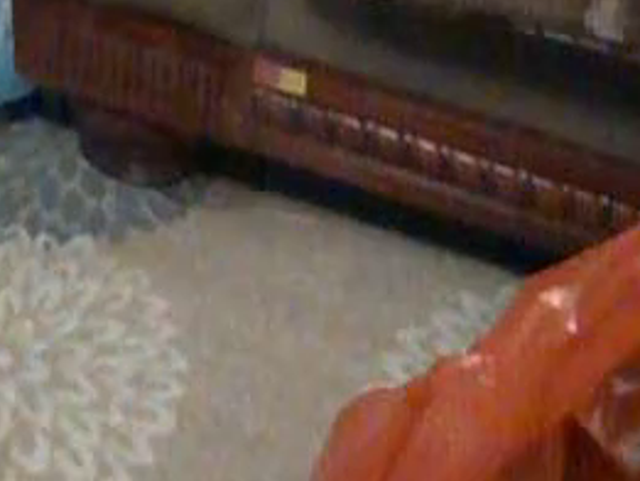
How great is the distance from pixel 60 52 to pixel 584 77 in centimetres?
54.4

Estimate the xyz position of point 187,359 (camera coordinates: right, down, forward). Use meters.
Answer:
(-0.126, 0.086, 0.757)

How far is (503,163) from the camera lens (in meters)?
0.816

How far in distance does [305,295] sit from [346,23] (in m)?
0.216

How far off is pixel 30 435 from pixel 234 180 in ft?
1.310

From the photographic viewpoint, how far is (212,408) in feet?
2.359

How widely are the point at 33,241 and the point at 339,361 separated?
33.9cm

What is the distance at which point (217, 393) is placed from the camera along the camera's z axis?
28.86 inches

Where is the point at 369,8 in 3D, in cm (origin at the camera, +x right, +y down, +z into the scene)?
(4.8, -16.9, 79.7)

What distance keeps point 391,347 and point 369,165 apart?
14.4 cm

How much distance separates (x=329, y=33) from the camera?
0.814m

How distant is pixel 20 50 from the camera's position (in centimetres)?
87.9

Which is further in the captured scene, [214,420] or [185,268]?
[185,268]

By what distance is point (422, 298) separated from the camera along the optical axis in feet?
2.909

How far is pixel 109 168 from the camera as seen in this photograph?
3.105 feet

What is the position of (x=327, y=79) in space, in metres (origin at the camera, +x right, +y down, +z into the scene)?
(0.008, -0.121, 0.825)

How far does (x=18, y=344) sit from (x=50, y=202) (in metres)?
0.194

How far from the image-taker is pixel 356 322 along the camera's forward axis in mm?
840

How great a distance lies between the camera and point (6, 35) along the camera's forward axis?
35.40 inches
